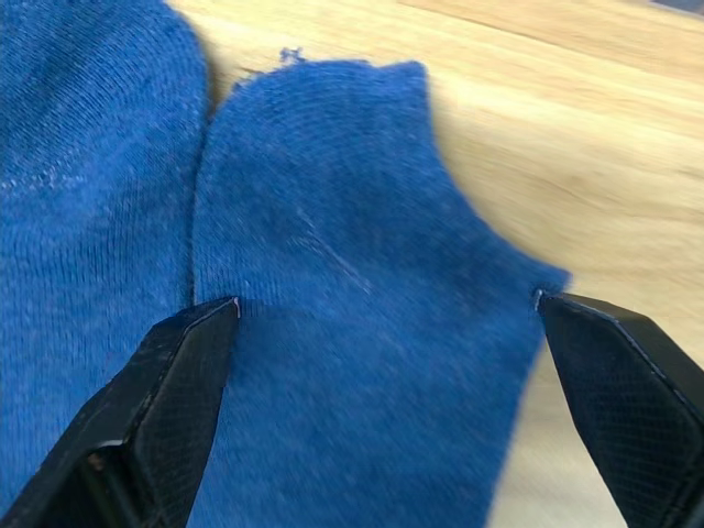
1. Can you estimate how far the point at 645,488 is from the knitted blue sock at 364,364 (mm)? Leave out the unit.
58
2. I need the actual distance from the point at 88,242 to the point at 209,22, not the on-screen one. Use mm. Leave out the unit.
56
3. In this image, is the knitted blue sock at 364,364 over 200 millimeters away from the camera? Write 1 for yes and 0 for no.
0
4. distance camera the point at 44,323
Use mm. Leave out the unit.
97
5. I want to know how far the point at 438,259 is from the camera. Use mm. Leave out the unit.
102
6. quick check: the point at 645,488 or the point at 517,158 closer to cam?
point at 645,488
7. How far off is the point at 107,347 from whoever took this picture (mm)? Leave out the unit.
99
